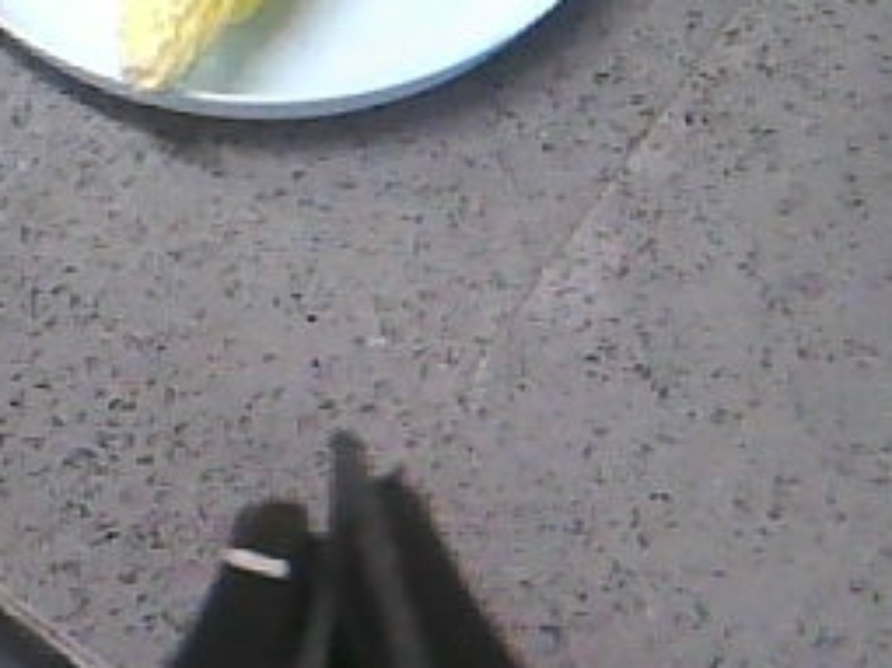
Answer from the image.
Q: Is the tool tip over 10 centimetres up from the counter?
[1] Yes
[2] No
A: [1]
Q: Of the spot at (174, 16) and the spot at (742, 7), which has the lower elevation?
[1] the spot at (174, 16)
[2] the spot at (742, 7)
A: [2]
